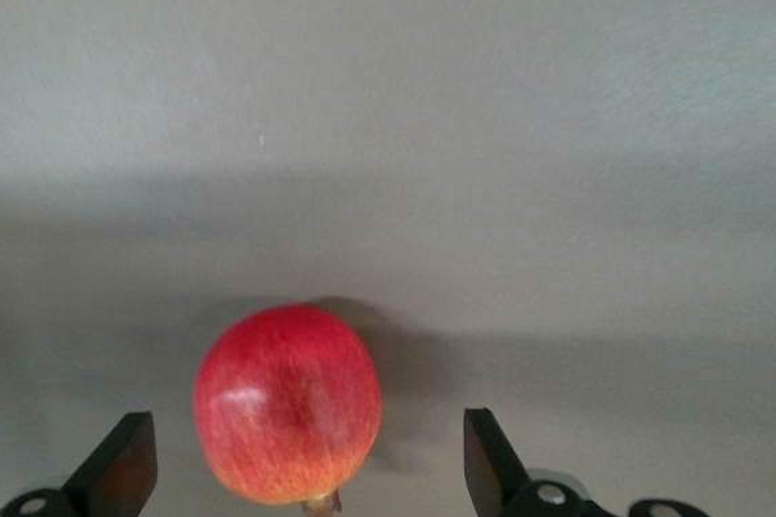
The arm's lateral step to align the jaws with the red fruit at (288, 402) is 0.4 in left.
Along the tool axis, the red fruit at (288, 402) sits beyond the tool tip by 0.9 in.
